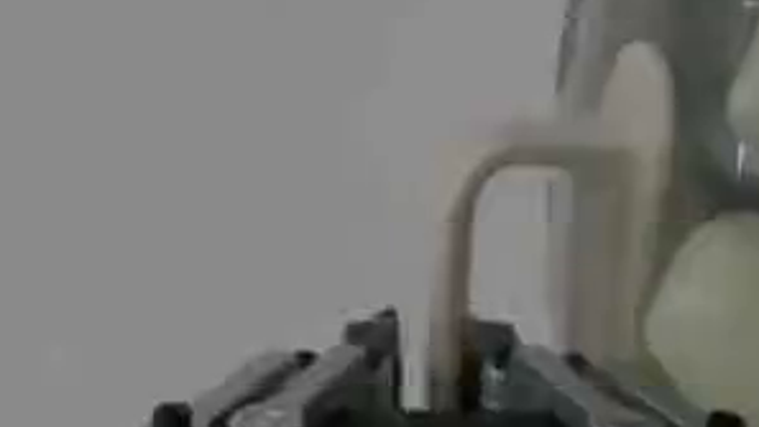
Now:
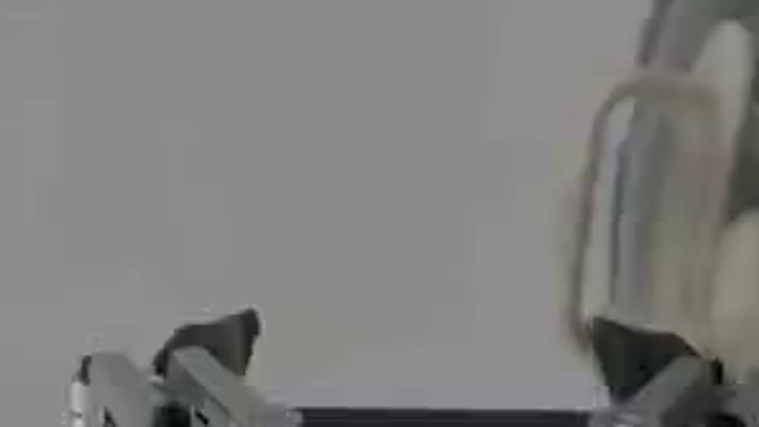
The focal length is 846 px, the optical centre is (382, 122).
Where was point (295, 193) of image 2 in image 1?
[201, 188]
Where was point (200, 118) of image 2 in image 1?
[79, 118]
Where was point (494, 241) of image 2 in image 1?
[432, 215]
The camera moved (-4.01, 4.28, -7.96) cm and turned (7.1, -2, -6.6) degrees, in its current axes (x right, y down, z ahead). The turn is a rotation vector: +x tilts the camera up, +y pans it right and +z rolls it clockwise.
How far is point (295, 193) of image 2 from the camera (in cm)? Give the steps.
Match in image 1: (201, 188)
Lens distortion: small
Corrected for the turn = (201, 188) rotated by (-7.1, 2, 6.6) degrees = (217, 274)
Disparity in y = 274 - 193 = 81 px
Pixels from centre = 274 - 122 = 152 px
Depth = (focal length * move down - pixels from centre * move ahead) / disparity = (846 * 4.28 - 152 * (-7.96)) / 81 = (3620.88 - (-1209.92)) / 81 = 4830.8 / 81 = 59.6 cm
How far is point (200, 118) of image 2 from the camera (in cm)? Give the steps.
Match in image 1: (79, 118)
Lens distortion: small
Corrected for the turn = (79, 118) rotated by (-7.1, 2, 6.6) degrees = (107, 189)
Disparity in x = 107 - 200 = -93 px
Pixels from centre = 107 - 382 = -275 px
Depth = (focal length * move right - pixels from centre * move ahead) / disparity = (846 * (-4.01) - (-275) * (-7.96)) / (-93) = (-3392.46 - 2189) / (-93) = -5581.46 / (-93) = 60.0 cm
